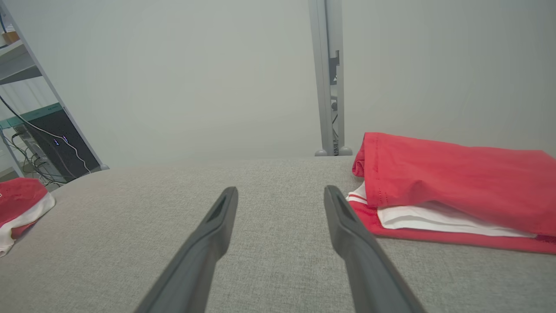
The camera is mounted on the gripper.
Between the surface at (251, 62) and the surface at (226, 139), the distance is 10 inches.
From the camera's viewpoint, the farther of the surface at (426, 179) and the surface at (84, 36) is the surface at (84, 36).
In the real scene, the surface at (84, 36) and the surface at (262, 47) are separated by 23 inches, point to point.
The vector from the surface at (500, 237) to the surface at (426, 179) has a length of 3 inches.
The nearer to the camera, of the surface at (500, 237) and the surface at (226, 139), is the surface at (500, 237).
